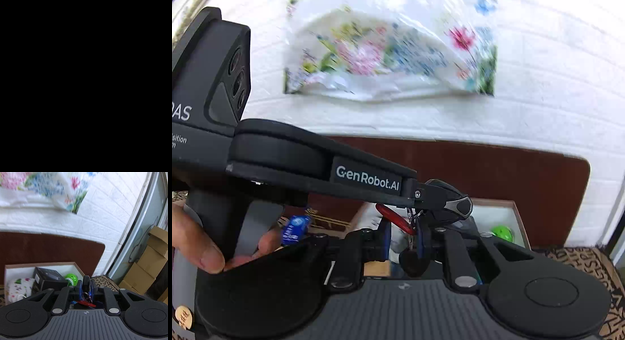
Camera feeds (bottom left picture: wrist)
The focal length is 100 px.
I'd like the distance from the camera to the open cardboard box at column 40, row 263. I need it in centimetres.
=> 33.7
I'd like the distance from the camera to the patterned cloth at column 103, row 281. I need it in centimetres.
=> 59.5
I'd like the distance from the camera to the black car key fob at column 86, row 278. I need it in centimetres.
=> 14.3
